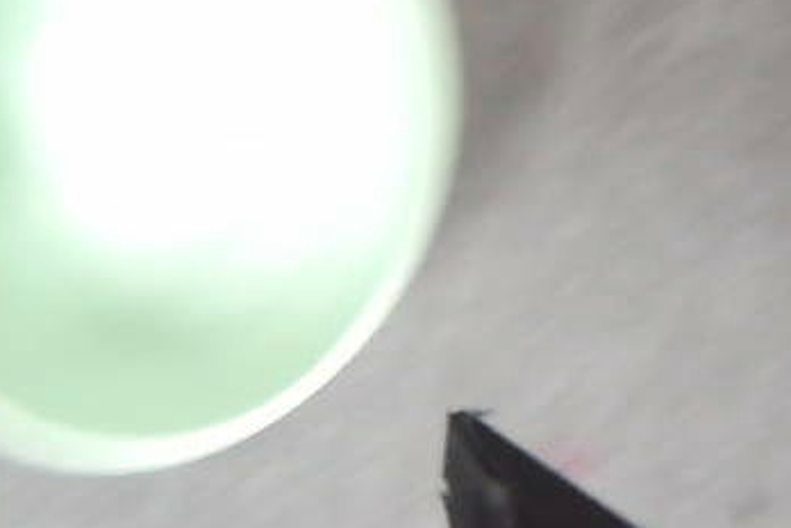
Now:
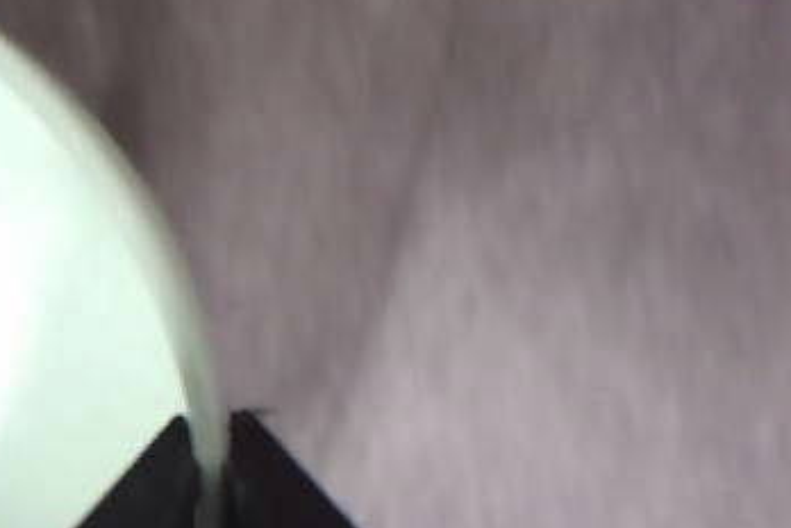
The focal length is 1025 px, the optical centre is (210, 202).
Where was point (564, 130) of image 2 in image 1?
[663, 6]
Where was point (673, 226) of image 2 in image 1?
[743, 64]
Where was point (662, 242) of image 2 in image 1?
[736, 75]
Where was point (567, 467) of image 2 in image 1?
[679, 239]
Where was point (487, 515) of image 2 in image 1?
[623, 278]
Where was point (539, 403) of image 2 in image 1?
[657, 194]
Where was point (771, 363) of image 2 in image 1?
out of view
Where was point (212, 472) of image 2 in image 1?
on the gripper
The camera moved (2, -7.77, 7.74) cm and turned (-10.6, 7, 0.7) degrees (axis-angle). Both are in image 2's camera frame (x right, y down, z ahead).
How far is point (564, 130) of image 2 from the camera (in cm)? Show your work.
In image 1: (663, 6)
Lens distortion: small
Without the rotation = (663, 6) rotated by (10.6, -7, -0.7) degrees = (536, -191)
Disparity in y = -191 − 130 = -321 px
Pixels from centre = -191 − 202 = -393 px
Depth = (focal length × move down − pixels from centre × move ahead) / disparity = (1025 × (-7.77) − (-393) × 7.74) / (-321) = (-7964.25 − (-3041.82)) / (-321) = -4922.43 / (-321) = 15.3 cm
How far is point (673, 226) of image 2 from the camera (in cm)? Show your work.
In image 1: (743, 64)
Lens distortion: small
Without the rotation = (743, 64) rotated by (10.6, -7, -0.7) degrees = (608, -129)
Disparity in y = -129 − 226 = -355 px
Pixels from centre = -129 − 202 = -331 px
Depth = (focal length × move down − pixels from centre × move ahead) / disparity = (1025 × (-7.77) − (-331) × 7.74) / (-355) = (-7964.25 − (-2561.94)) / (-355) = -5402.31 / (-355) = 15.2 cm
